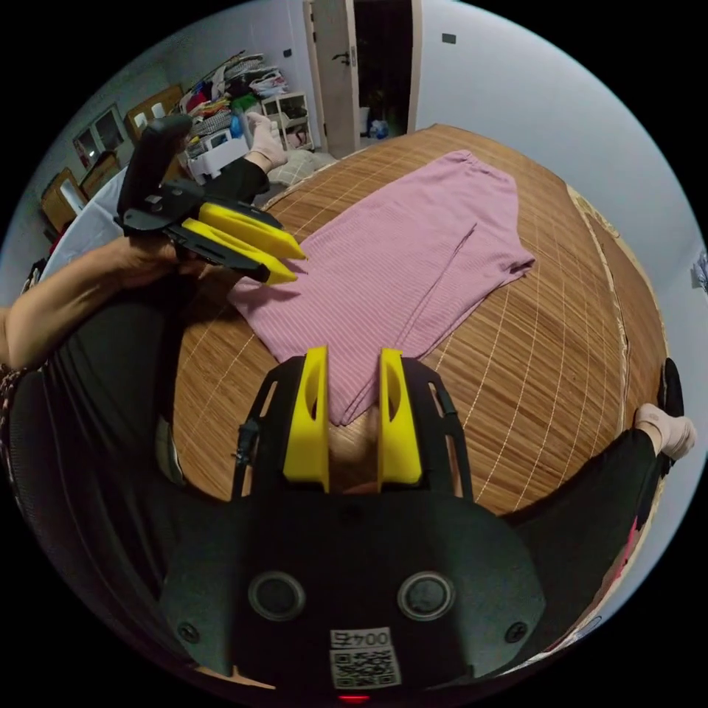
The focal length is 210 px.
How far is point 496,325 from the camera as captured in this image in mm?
249

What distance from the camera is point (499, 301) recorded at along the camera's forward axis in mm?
262

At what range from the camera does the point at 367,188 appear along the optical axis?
355 mm

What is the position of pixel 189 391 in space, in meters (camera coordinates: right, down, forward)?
(-0.237, 0.046, 0.236)

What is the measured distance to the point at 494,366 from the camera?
0.761 ft

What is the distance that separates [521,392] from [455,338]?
12.0cm

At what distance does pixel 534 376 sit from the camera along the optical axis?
0.224 meters

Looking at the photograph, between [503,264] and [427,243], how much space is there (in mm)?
130

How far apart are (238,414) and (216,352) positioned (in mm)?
93

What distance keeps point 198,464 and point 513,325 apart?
1.600 ft

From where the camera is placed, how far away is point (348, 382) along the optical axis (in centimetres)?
21.7

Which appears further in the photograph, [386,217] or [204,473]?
[386,217]

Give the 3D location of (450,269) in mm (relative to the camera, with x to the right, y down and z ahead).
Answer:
(136, -127, 259)

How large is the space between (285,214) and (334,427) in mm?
388

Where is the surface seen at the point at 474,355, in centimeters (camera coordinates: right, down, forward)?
(15.2, -0.4, 23.8)

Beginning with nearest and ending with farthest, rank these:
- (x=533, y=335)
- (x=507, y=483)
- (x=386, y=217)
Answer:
(x=507, y=483) < (x=533, y=335) < (x=386, y=217)

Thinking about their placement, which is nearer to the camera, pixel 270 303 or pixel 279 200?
pixel 270 303

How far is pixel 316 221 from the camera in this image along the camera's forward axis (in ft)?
1.042

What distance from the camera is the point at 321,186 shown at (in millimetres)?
363

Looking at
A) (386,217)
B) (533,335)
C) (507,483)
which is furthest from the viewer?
(386,217)

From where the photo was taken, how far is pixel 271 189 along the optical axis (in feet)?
1.616

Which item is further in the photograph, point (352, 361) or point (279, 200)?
point (279, 200)

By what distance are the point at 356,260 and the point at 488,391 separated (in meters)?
0.242
